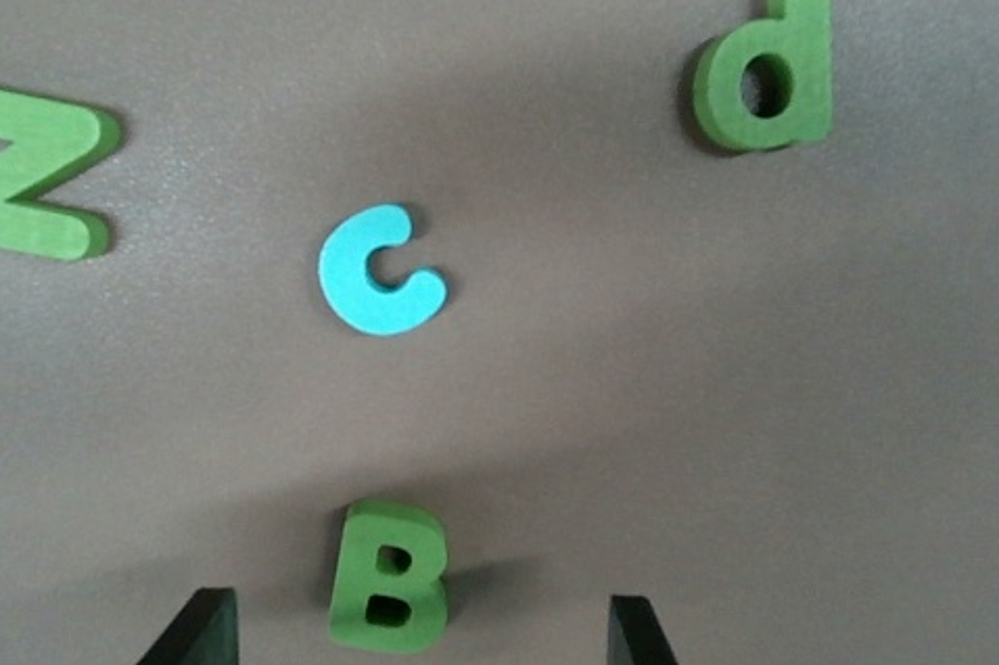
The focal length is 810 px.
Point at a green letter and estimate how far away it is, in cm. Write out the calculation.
Pixel: (389, 599)
Opposite edges: (388, 502), (388, 651)
Size in pixels = 651 − 502 = 149 px
Physical size ≈ 3.3 cm
Depth = focal length × physical size / size in pixels = 810 × 3.3 / 149 = 17.9 cm
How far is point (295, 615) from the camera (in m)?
0.18
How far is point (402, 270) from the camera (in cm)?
16.5
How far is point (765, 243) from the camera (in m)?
0.17
